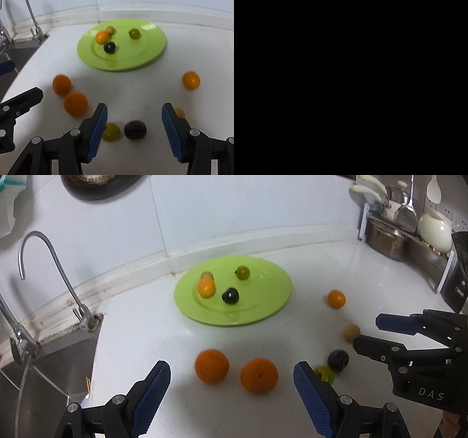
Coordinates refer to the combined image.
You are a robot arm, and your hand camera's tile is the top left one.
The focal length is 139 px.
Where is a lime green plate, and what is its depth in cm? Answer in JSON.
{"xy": [150, 51], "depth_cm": 29.5}
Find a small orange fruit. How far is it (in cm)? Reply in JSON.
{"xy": [191, 80], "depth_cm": 22.1}
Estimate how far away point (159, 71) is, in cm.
27.3
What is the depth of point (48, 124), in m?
0.195
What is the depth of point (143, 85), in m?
0.250
